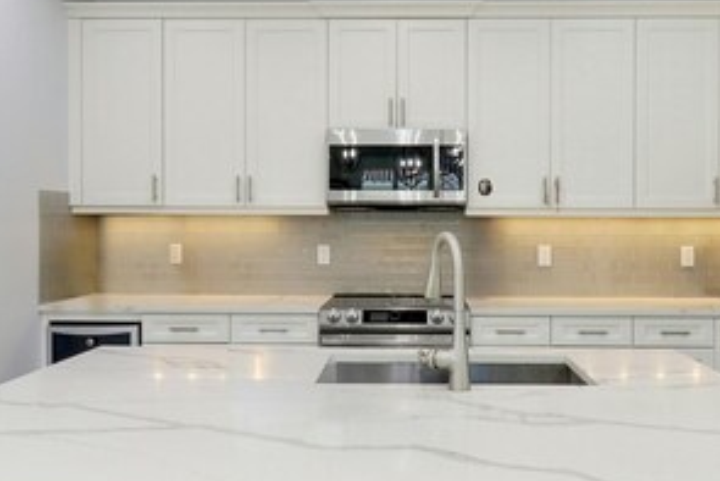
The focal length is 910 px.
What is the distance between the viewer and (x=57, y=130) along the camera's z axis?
4.66 meters

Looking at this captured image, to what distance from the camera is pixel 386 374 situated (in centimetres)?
286

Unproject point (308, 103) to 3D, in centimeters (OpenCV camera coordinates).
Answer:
(-26, -70, 471)

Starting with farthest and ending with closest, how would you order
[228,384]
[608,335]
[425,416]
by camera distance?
1. [608,335]
2. [228,384]
3. [425,416]

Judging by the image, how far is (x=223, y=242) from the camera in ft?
16.6

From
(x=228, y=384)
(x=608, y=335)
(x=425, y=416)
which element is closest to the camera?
(x=425, y=416)

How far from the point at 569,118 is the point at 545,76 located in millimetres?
247

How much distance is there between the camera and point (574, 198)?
4.64 meters

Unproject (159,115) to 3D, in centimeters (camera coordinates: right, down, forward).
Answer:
(-104, -65, 476)

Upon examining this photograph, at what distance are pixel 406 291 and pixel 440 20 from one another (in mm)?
1452

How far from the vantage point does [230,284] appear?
506 centimetres

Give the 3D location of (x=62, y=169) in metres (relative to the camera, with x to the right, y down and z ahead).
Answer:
(-1.53, -0.36, 4.71)

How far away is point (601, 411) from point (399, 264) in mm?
3176

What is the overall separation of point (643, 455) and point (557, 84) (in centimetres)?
341

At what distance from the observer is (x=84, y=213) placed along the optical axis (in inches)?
191

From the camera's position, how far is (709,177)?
4.60 meters

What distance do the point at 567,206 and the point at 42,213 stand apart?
8.58 ft

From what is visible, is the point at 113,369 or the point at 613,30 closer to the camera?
the point at 113,369

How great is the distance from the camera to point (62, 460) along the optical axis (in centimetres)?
146

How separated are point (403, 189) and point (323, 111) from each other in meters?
0.59

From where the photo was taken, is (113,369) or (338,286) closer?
(113,369)

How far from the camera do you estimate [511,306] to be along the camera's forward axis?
4531 mm
